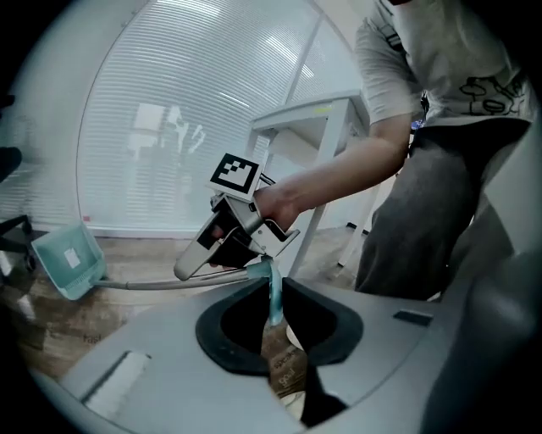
distance from camera to the white table at (313, 118) in meters?
Answer:
0.326 m
Compute the depth of pixel (239, 233) in camera coordinates. Report lengths in meters.
Answer:
0.165 m
Check whether the distance from the camera to pixel (251, 244) is below 0.08 m. Yes or no?
Answer:
no
Given pixel (228, 123) and pixel (239, 212), return the one closer to the camera.
Answer:
pixel (239, 212)
